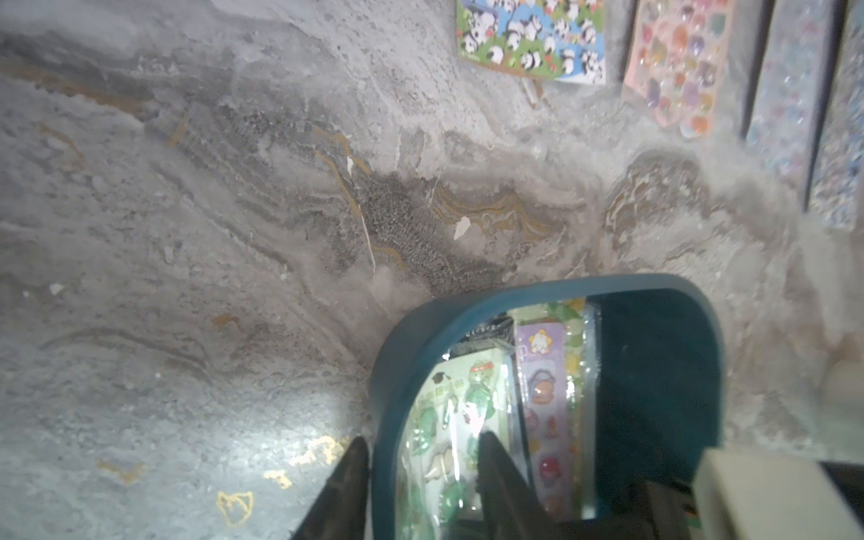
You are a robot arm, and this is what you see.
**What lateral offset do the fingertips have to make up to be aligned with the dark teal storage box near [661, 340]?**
right: 12.7 centimeters

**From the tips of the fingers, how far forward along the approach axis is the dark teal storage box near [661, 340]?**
approximately 6.8 centimeters

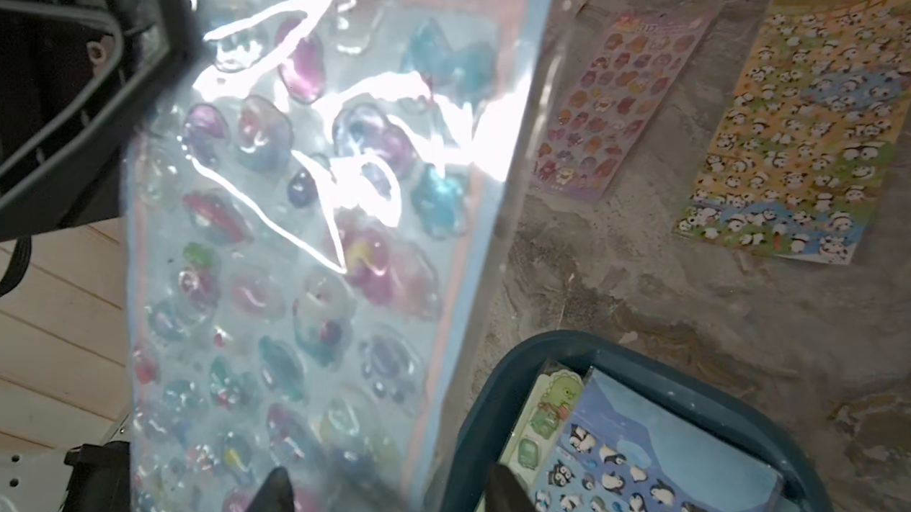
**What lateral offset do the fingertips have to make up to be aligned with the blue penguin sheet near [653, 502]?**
right: 13.6 centimeters

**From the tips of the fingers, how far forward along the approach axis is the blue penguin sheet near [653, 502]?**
approximately 10.4 centimeters

